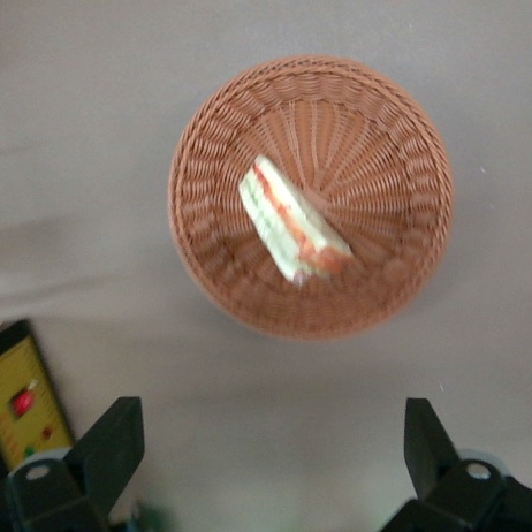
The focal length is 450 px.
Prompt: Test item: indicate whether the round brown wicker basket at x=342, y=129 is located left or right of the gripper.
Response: right

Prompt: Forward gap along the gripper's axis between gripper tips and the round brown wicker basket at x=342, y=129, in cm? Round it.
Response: 34

